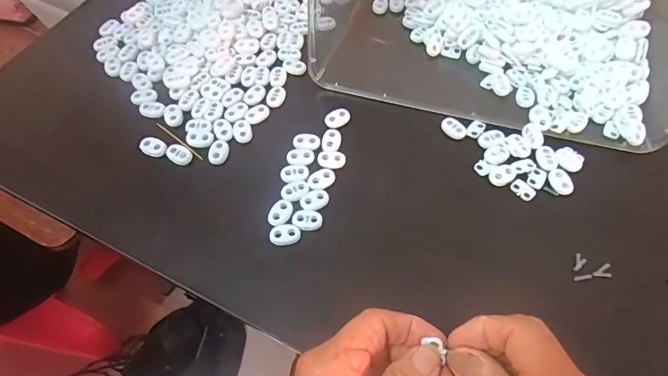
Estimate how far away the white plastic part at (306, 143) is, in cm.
35.6
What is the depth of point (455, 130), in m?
0.36
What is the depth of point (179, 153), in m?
0.35
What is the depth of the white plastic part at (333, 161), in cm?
34.8
